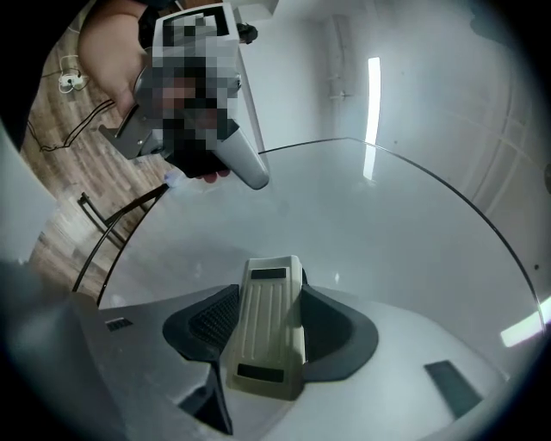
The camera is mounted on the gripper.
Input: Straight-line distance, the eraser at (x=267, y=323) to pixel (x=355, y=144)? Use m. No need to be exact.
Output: It's about 0.61 m.
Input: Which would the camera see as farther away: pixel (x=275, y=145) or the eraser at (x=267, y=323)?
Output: Pixel (x=275, y=145) is further.
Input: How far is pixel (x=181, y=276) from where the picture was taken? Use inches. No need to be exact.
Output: 6 in.
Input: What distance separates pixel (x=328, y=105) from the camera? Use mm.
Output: Roughly 2135 mm from the viewpoint.
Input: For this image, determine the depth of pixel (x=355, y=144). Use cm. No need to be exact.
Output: About 43 cm.
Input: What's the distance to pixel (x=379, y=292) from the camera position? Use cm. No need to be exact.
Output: Depth: 9 cm.
